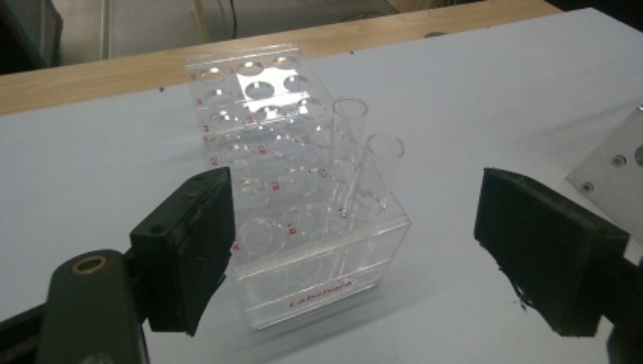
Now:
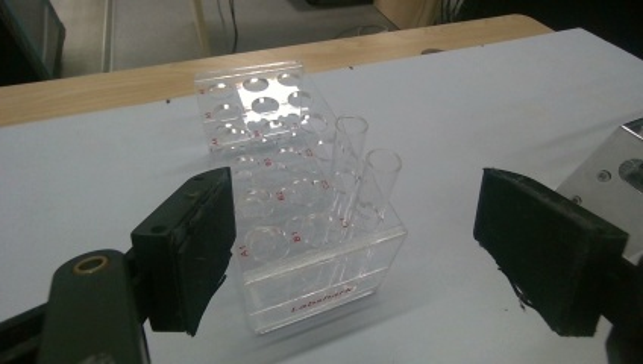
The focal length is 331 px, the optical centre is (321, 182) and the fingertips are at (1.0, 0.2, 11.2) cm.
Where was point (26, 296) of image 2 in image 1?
[23, 295]
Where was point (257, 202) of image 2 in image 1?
[252, 193]
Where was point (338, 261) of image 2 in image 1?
[338, 254]
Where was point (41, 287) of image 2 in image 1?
[37, 285]
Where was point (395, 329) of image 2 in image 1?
[397, 324]
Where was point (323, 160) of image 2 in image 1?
[322, 147]
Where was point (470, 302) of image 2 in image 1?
[476, 295]
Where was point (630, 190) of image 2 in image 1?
out of view
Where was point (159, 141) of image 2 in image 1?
[153, 131]
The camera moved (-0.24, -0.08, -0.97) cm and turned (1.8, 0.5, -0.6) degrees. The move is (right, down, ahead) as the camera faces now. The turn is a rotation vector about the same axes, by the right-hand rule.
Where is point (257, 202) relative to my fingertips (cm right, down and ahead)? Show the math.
Same point in image 1: (252, 193)
Lens distortion: small
With the camera's turn undone = (252, 193) rotated by (-1.8, -0.5, 0.6) degrees = (249, 203)
Disparity in x = 249 - 257 = -8 px, too small to triangulate
Depth by eye: about 16.2 cm
Right of the camera = (x - centre x) * depth / focal length = (257 - 321) * 16.2 / 331 = -3.1 cm
Down from the camera = (y - centre y) * depth / focal length = (202 - 182) * 16.2 / 331 = 1.0 cm
Offset = (right, down, depth) - fingertips = (-3.1, 1.0, 16.2) - (1.0, 0.2, 11.2) = (-4.1, 0.8, 5.0) cm
Between the fingers? no
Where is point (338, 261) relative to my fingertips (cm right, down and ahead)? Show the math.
Same point in image 1: (338, 254)
Lens distortion: small
With the camera's turn undone = (338, 254) rotated by (-1.8, -0.5, 0.6) degrees = (334, 265)
Disparity in x = 334 - 338 = -4 px, too small to triangulate
Depth by eye: about 15.2 cm
Right of the camera = (x - centre x) * depth / focal length = (338 - 321) * 15.2 / 331 = 0.8 cm
Down from the camera = (y - centre y) * depth / focal length = (261 - 182) * 15.2 / 331 = 3.6 cm
Offset = (right, down, depth) - fingertips = (0.8, 3.6, 15.2) - (1.0, 0.2, 11.2) = (-0.2, 3.4, 4.0) cm
Between the fingers? no
